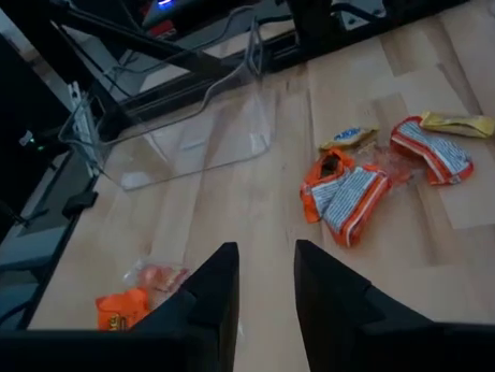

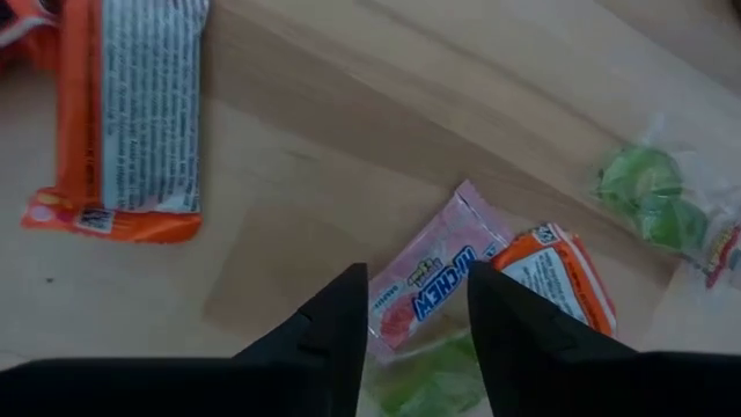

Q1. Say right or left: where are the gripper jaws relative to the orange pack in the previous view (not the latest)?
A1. Left

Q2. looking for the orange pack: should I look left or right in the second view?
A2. Left

